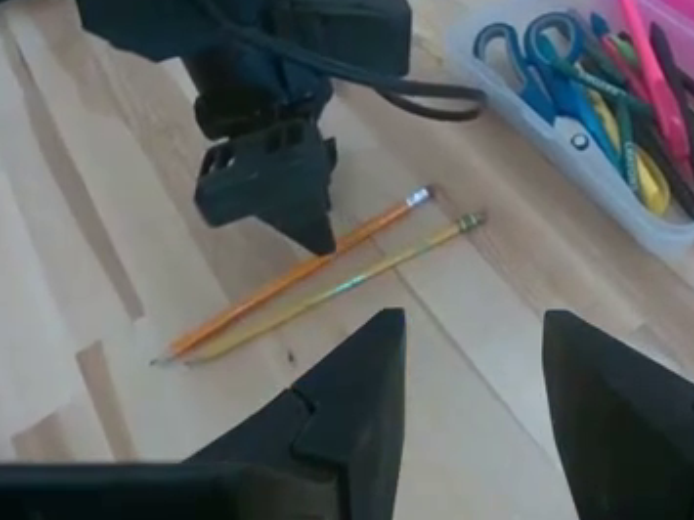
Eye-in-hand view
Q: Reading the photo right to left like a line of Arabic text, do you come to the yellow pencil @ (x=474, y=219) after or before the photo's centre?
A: before
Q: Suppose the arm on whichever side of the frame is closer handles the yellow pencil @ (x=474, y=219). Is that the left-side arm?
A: no
